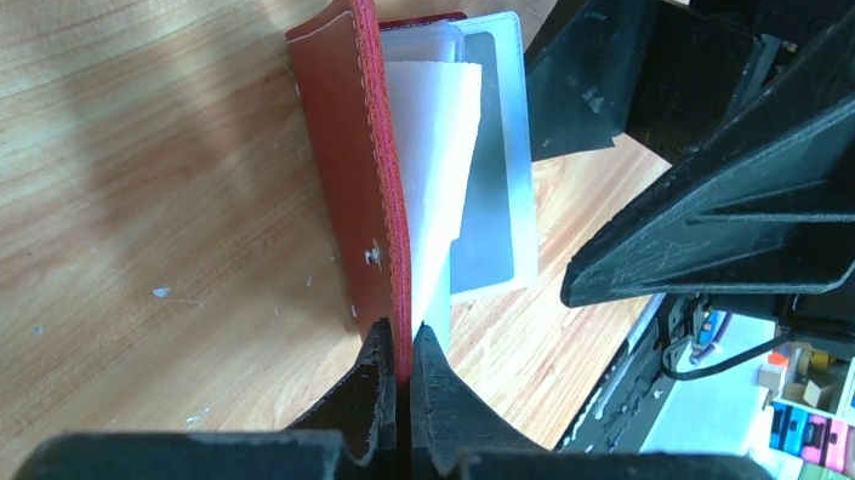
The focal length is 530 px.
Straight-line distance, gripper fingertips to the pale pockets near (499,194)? 2.3 inches
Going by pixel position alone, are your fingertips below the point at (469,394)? no
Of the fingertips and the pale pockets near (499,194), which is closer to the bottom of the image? the fingertips
